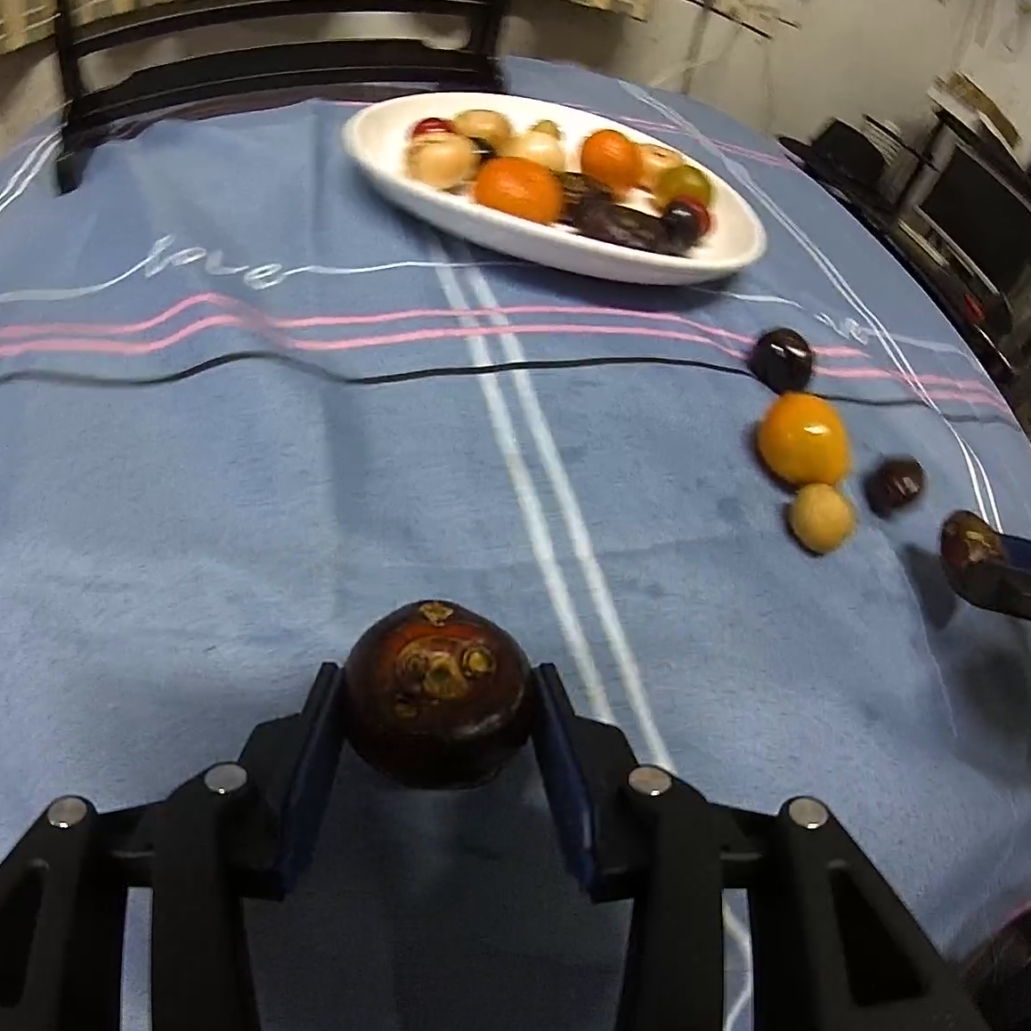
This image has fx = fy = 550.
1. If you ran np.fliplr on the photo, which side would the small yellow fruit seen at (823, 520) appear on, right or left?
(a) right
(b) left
b
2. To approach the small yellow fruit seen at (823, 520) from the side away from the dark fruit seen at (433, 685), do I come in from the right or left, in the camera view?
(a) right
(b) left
a
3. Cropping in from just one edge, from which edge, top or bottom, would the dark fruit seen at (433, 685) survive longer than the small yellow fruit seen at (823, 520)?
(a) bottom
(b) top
b
